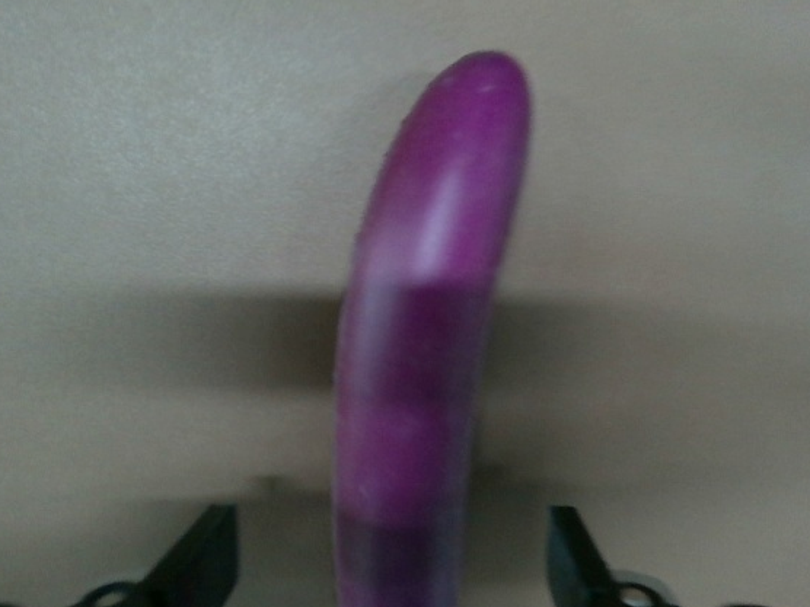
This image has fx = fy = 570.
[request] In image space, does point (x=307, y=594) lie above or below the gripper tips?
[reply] In the shot, point (x=307, y=594) is below the gripper tips.
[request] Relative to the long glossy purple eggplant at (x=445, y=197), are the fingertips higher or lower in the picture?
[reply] In the picture, the fingertips appear lower than the long glossy purple eggplant at (x=445, y=197).
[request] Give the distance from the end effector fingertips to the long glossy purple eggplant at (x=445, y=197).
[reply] Around 9.7 centimeters, I'd say.
